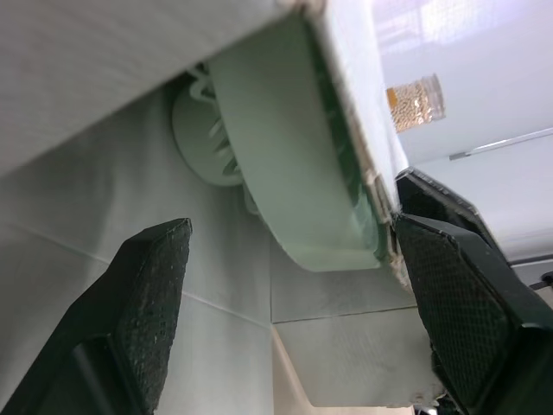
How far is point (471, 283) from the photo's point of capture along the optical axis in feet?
0.21

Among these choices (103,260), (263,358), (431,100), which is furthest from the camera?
(431,100)

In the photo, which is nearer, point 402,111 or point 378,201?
point 378,201

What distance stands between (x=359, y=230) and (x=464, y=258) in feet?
0.09

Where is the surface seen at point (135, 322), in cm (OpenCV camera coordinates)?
(-2.6, 2.1, 6.2)

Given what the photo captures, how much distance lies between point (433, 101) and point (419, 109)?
0.02 metres

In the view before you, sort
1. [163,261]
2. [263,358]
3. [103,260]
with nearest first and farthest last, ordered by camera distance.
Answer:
1. [163,261]
2. [103,260]
3. [263,358]

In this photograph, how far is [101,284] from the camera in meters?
0.06

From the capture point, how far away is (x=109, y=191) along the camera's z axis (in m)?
0.10

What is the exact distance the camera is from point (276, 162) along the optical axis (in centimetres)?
7.6

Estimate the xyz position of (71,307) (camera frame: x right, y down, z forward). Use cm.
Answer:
(-3.7, 1.8, 6.1)

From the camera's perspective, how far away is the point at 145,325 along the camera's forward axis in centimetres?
6.6

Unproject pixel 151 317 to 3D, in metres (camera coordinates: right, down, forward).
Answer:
(-0.026, 0.022, 0.069)

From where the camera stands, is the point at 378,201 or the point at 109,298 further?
the point at 378,201

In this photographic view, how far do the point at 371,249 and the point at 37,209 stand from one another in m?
0.09

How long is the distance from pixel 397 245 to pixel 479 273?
0.05 meters

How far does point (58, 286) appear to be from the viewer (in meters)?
0.08

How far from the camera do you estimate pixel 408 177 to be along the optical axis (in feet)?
0.41

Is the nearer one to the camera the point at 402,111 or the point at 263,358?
the point at 263,358

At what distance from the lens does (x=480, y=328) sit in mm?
62

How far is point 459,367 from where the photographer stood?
0.07 m
